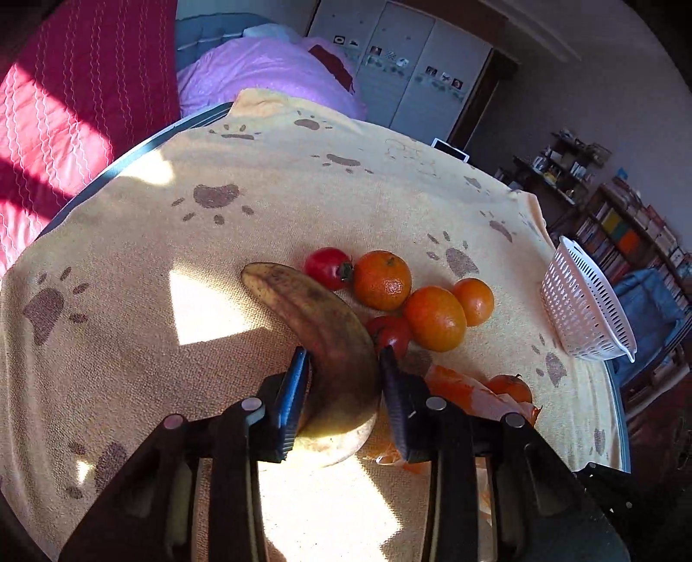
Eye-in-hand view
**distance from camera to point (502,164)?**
127.6 inches

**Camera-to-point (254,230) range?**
7.5 inches

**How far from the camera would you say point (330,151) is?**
12.5 inches

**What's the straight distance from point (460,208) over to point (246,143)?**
11.4 inches

